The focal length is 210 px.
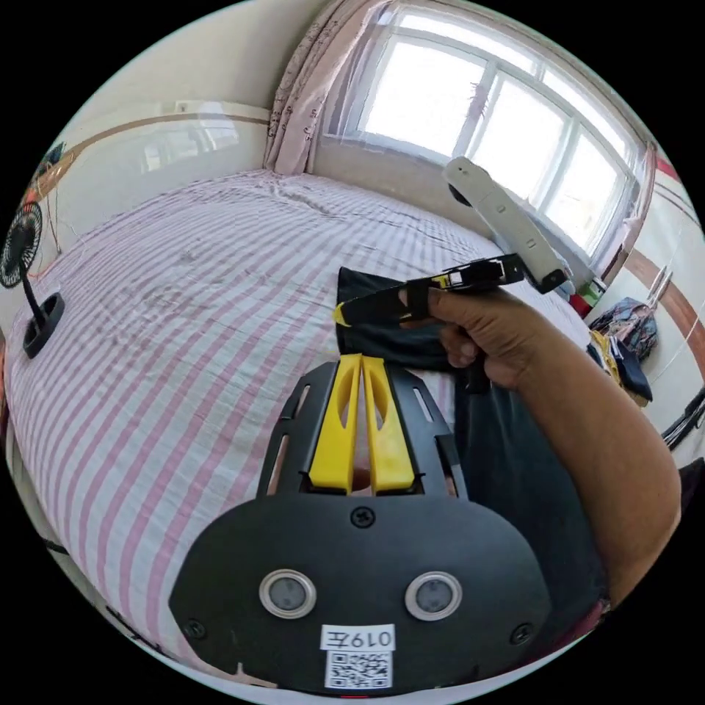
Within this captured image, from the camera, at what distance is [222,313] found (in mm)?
251

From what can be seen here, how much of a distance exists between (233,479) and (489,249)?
4.558ft

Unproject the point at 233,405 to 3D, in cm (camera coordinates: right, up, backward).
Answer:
(-12.7, -4.9, -18.8)

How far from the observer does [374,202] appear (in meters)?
0.938

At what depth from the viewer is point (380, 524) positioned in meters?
0.044

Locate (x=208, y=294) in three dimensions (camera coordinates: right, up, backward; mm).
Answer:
(-230, 99, -266)

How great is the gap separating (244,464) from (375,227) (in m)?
0.739

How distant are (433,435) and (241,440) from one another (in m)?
0.178

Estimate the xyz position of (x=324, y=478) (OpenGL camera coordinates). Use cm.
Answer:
(-1.1, -4.0, -6.1)

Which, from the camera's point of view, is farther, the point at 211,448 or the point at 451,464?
the point at 211,448

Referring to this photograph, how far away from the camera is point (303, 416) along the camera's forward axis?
82 millimetres

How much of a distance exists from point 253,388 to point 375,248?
1.534 ft

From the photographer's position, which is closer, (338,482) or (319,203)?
(338,482)

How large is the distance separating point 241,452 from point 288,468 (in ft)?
0.465

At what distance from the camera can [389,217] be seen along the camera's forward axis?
2.509 ft

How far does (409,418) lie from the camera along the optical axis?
82 millimetres

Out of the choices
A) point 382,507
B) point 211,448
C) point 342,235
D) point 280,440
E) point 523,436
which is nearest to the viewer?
point 382,507

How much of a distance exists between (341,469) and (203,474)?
0.564 feet

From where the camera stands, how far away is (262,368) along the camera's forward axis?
0.220 m

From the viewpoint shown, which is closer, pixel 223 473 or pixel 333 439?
pixel 333 439

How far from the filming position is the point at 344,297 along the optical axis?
0.337 meters

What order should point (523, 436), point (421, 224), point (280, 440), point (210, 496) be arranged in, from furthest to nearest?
point (421, 224) > point (523, 436) > point (210, 496) > point (280, 440)

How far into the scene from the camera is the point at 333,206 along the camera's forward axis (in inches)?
28.13
